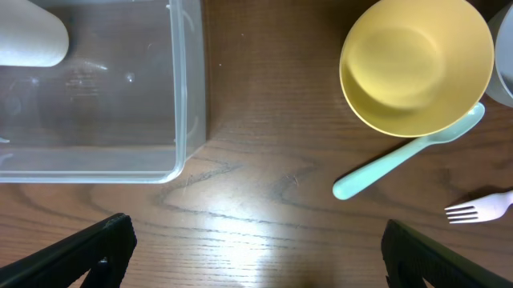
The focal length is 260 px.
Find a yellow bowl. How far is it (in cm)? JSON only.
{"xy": [415, 65], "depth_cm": 25.1}
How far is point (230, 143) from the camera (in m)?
0.286
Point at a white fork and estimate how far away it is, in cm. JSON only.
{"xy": [481, 210], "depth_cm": 25.8}
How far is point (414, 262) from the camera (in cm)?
7.6
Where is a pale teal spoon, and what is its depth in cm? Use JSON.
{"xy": [401, 156], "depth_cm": 26.2}
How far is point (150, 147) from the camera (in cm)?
29.7
